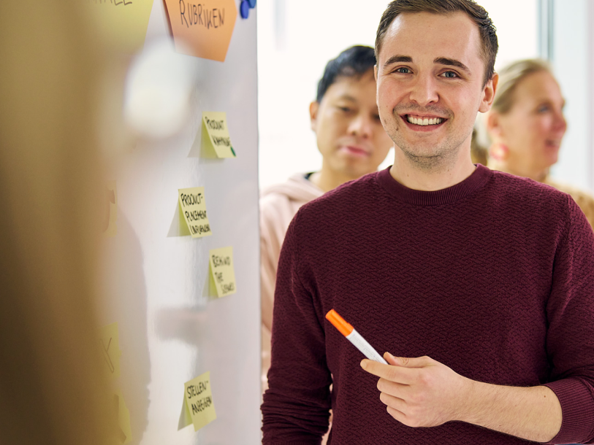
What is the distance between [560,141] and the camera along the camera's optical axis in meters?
2.01

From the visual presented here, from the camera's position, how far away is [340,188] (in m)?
1.11

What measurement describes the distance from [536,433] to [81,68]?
72 centimetres

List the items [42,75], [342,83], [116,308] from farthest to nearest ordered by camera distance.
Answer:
[342,83]
[116,308]
[42,75]

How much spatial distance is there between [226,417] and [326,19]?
1.24 meters

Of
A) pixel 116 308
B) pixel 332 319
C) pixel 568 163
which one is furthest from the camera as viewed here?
pixel 568 163

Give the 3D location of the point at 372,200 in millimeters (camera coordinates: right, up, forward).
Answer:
(106, 30, 1061)

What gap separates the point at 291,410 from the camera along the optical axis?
41.9 inches

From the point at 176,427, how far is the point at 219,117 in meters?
0.55

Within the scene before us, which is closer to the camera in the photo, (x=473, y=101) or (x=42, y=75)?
(x=42, y=75)

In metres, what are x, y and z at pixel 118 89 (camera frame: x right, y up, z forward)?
(-0.26, 0.20, 1.11)

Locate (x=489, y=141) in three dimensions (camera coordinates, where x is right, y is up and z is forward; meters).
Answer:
(0.53, 0.22, 2.08)

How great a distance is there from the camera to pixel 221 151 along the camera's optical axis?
1.38 meters

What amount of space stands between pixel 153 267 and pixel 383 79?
19.2 inches

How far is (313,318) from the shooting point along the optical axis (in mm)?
1065

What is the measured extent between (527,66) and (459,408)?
4.53 ft

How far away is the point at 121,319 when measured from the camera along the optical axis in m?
1.16

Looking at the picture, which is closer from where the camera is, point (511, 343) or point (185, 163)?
point (511, 343)

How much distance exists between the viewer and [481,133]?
2.04 metres

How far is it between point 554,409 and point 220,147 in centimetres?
74

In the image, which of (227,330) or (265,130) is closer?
(227,330)

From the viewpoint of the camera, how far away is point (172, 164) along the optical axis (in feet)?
4.15

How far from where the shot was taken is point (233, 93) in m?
1.42
